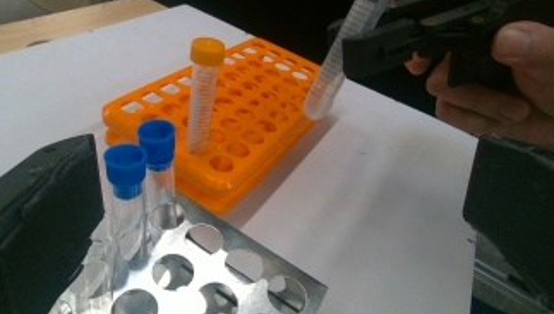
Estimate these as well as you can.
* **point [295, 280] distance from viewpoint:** 18.1 cm
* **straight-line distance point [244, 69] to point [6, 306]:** 35.2 cm
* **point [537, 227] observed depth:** 8.1 cm
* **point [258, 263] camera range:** 18.1 cm
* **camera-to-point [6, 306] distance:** 5.4 cm
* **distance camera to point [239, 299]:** 16.4 cm
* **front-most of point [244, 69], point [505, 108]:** Point [505, 108]
